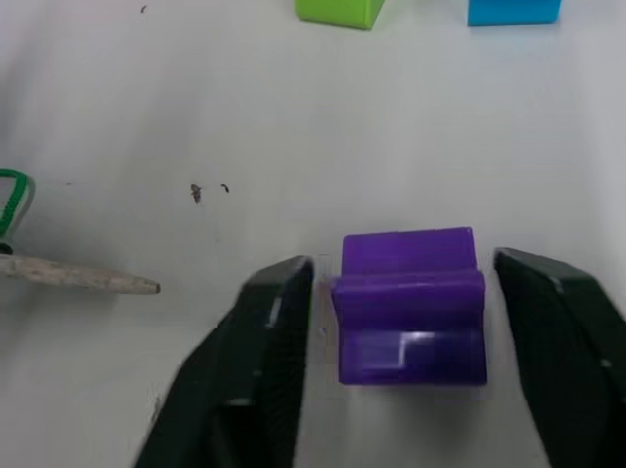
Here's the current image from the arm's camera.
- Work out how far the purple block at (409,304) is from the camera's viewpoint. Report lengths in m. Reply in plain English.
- The estimated depth of the purple block at (409,304) from the camera is 0.091 m.
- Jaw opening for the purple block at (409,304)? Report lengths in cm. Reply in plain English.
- The real width of the purple block at (409,304) is roughly 3.2 cm.
